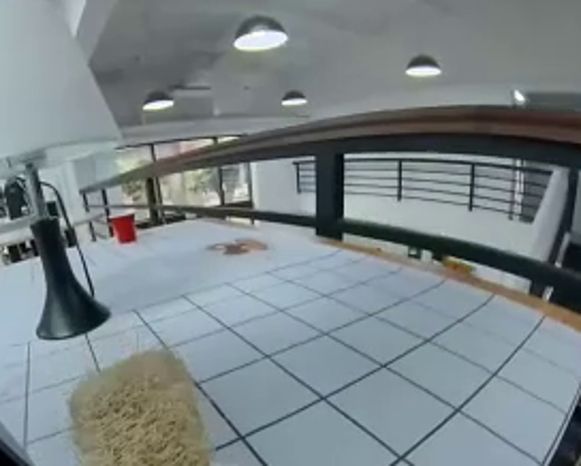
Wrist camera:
Which one is closer up, the surface at column 99, row 351 or the surface at column 304, row 78?
The surface at column 99, row 351.

What's the distance from my viewpoint to the surface at column 7, row 355?
Roughly 9.2 inches.

Estimate the distance between the camera and the surface at column 272, row 338.
Roughly 11.4 inches.

Compute the depth of the surface at column 323, row 462 in camera coordinates.
Roughly 6.1 inches.

Now determine: the surface at column 161, row 52 or the surface at column 203, row 306, which is farther from the camera?
The surface at column 161, row 52.

Between the surface at column 304, row 78 and the surface at column 161, row 52, how far is it?
Roughly 112.8 inches.

